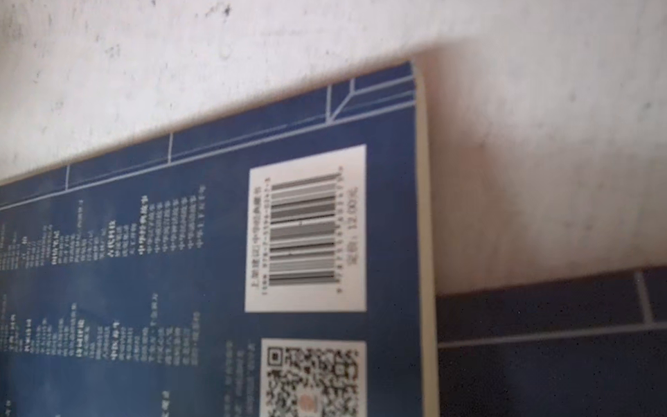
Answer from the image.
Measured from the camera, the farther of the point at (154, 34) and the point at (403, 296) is the point at (154, 34).
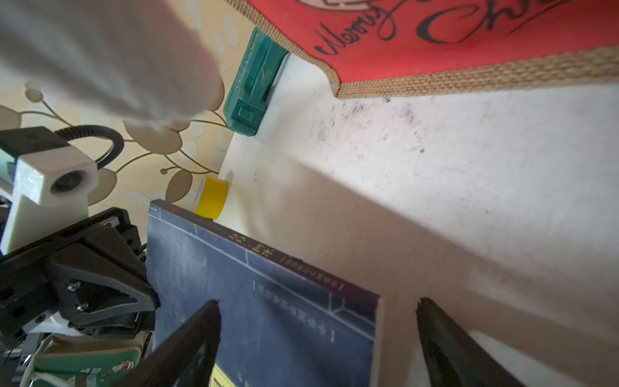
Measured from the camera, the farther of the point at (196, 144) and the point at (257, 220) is the point at (196, 144).
